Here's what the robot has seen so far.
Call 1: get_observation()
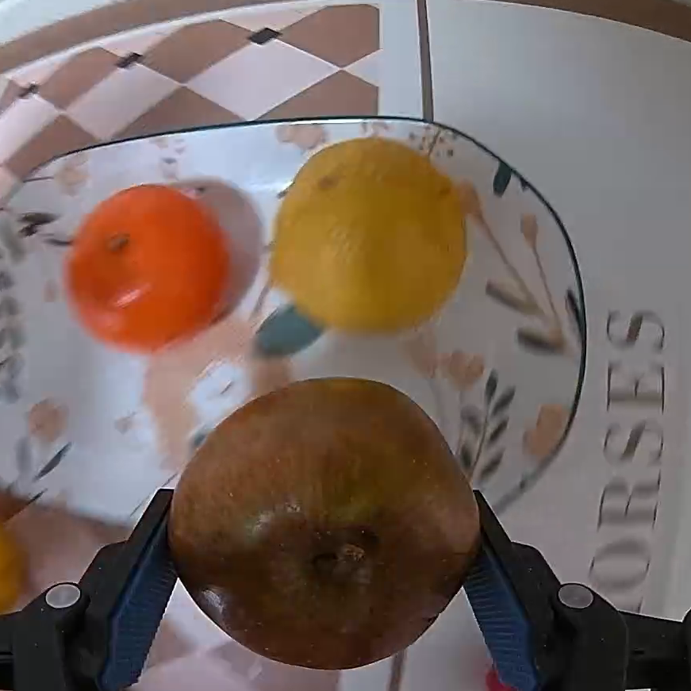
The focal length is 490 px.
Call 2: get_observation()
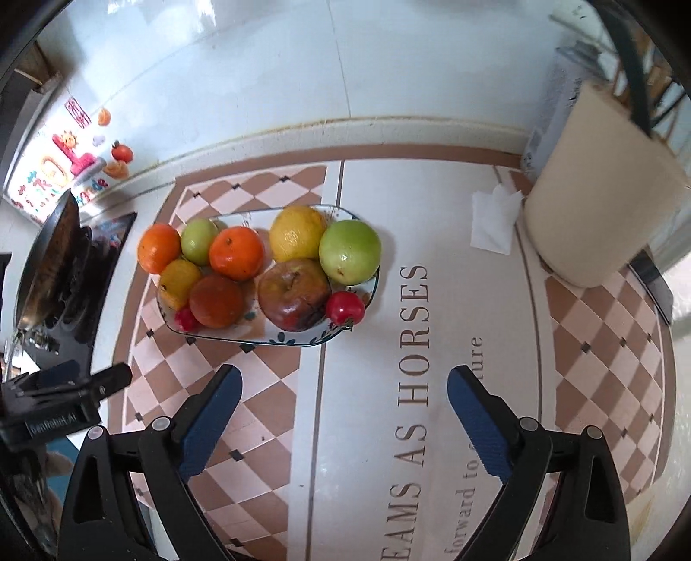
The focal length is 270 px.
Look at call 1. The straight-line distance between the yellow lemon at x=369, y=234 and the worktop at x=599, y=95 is 17 centimeters.
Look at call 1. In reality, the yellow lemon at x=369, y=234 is 6 centimeters wide.
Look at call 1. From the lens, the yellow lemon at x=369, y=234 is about 13 centimeters away.
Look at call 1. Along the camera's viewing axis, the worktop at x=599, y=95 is 18 centimeters out.
